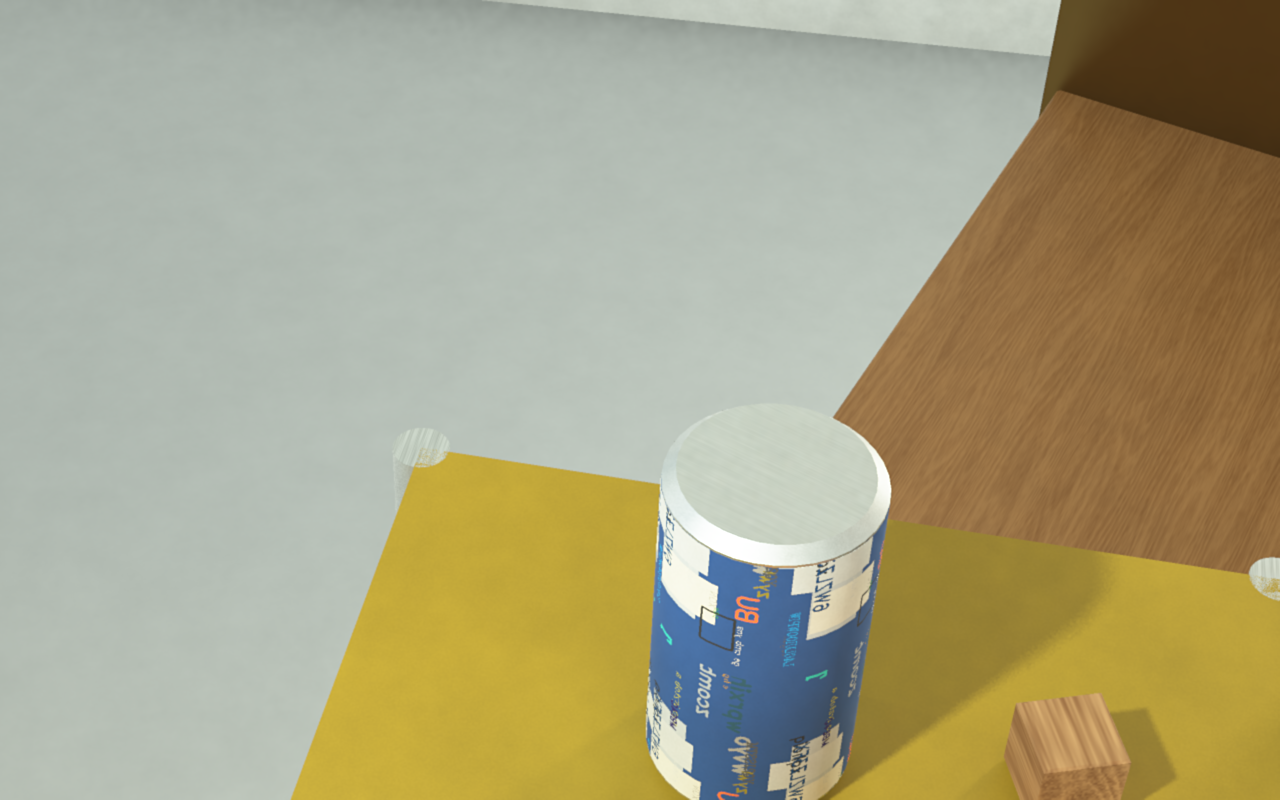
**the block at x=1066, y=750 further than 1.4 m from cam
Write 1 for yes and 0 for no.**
0

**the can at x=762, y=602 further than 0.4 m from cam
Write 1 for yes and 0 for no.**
1

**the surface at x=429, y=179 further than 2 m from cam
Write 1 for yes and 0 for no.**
1

